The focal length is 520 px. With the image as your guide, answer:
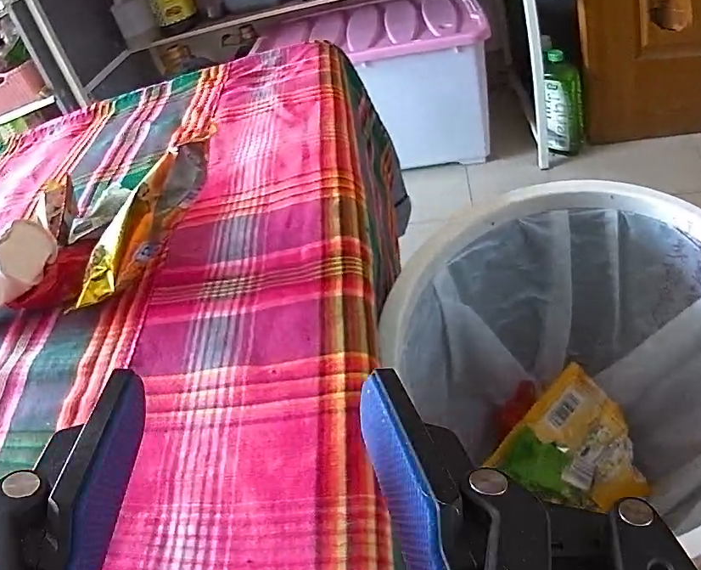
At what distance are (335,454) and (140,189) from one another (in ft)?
0.524

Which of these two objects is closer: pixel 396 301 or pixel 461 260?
pixel 396 301

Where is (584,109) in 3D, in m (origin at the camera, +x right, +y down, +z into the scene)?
(0.542, -0.376, 1.047)

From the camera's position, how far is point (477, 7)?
0.988 m

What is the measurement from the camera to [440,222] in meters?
1.041

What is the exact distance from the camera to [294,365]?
0.217 meters

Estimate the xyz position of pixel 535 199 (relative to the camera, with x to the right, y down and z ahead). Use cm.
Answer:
(12.1, -5.3, 32.0)

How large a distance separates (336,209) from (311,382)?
4.50 inches

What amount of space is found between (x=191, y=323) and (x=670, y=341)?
0.987 feet

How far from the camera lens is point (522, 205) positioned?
322mm

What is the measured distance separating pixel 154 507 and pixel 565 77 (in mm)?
1077

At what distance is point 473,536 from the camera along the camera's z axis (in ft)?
0.245

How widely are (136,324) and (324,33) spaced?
39.50 inches

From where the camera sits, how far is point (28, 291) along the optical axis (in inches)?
10.68

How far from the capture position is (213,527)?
0.169 m

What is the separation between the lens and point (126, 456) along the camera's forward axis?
0.314 feet

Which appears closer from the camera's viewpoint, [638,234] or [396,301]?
[396,301]

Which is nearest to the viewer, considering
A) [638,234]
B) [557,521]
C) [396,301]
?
[557,521]

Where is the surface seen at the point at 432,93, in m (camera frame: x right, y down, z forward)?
(0.178, -0.382, 1.010)

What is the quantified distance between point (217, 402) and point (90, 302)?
0.106m

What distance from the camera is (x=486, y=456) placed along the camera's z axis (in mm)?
367

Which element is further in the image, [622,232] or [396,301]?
[622,232]

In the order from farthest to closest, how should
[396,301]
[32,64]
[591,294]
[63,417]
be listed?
1. [32,64]
2. [591,294]
3. [396,301]
4. [63,417]
